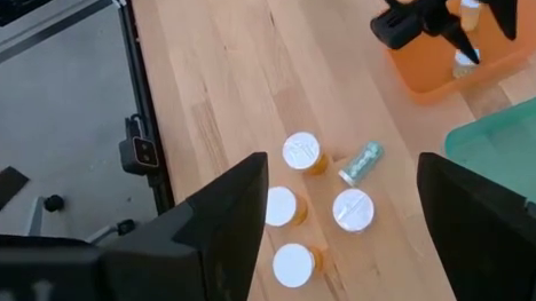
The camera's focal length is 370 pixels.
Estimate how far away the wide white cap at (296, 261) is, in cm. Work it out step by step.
True size ≈ 4.4 cm
Endpoints: (278, 280), (307, 251)
Size in the image = √((307 − 278)² + (280 − 251)²) = 41 px
Distance = focal length × true size / size in the image = 370 × 4.4 / 41 = 39.7 cm
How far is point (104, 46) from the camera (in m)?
1.794
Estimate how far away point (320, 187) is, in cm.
49.3
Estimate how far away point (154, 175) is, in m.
0.551
